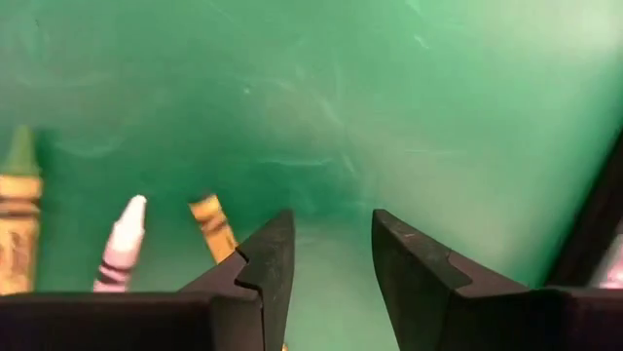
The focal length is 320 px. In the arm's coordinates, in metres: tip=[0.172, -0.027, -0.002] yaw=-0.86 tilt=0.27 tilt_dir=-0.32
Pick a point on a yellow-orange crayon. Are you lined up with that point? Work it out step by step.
Yellow-orange crayon: pixel (212, 226)
Where the gripper would land: (331, 216)
Error right in the image ≈ -0.042 m
Error up in the image ≈ 0.002 m
Image right, in the arm's axes = (cos(yaw), sin(yaw)) = (cos(-0.86), sin(-0.86)) = (0.652, -0.758)
Image up, in the arm's axes = (-sin(yaw), cos(yaw)) = (0.758, 0.652)
Move = error right · image right + error up · image up = -0.042 · (0.652, -0.758) + 0.002 · (0.758, 0.652) = (-0.026, 0.033) m
New position = tip + move = (0.172, -0.027) + (-0.026, 0.033) = (0.146, 0.006) m
Distance to move = √((-0.026)² + 0.033²) = 0.042 m
Lined up (within 0.02 m)? 0.042 ≥ 0.02, so no
